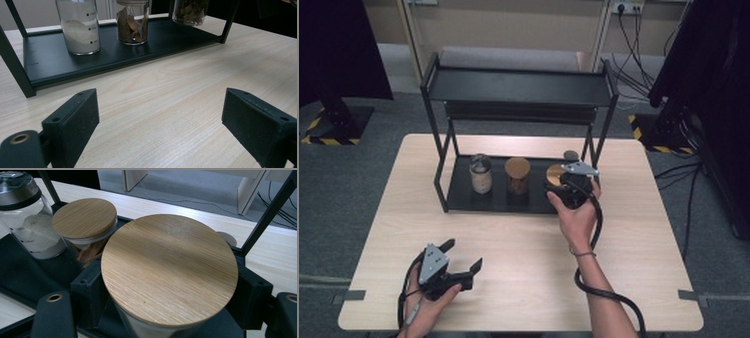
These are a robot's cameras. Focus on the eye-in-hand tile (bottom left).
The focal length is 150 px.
[request] What would you say the width of the wooden lid at [169, 267] is (millimeters)?
[reply] 56 millimetres
